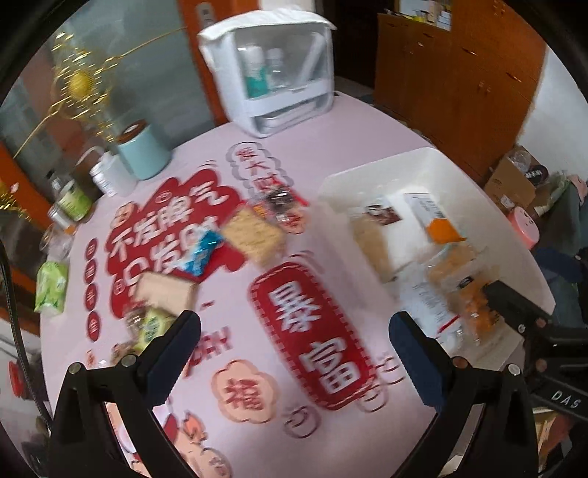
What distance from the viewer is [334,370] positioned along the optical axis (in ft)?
0.806

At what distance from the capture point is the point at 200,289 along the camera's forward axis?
315mm

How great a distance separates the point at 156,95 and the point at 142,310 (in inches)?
20.89

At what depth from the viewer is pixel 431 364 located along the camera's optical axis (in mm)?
63

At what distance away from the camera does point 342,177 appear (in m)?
0.287

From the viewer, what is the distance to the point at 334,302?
0.289m

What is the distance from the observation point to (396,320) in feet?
0.327

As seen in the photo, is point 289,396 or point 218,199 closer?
point 289,396

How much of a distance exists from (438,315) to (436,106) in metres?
1.853

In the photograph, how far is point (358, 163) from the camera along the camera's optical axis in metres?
0.416

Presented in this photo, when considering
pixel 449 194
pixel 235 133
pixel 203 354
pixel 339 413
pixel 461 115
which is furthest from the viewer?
pixel 461 115

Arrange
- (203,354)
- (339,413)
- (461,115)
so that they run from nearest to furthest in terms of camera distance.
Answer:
(339,413) < (203,354) < (461,115)

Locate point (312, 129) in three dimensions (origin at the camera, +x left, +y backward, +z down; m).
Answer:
(-0.049, -0.489, -0.287)

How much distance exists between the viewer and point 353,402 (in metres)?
0.222

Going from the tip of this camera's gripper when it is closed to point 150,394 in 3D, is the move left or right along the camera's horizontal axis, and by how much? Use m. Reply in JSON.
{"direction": "left", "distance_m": 0.051}

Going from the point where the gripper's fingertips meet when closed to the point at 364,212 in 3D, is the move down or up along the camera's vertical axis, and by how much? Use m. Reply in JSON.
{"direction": "up", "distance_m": 0.091}

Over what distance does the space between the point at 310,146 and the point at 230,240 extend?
0.919 ft

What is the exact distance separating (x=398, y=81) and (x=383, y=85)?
0.193 m

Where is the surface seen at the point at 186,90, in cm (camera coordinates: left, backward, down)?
(28.4, -44.9, -42.8)

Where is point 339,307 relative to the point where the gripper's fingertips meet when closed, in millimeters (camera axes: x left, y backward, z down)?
(-61, -154, 41)

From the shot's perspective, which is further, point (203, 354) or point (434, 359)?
point (203, 354)

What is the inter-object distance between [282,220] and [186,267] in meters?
0.169

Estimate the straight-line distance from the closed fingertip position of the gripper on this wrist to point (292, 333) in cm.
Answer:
16.1

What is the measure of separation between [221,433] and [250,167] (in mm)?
463

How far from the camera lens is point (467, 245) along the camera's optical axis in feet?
0.853

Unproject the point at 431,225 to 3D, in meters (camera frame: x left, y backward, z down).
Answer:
(-0.208, -0.290, -0.036)
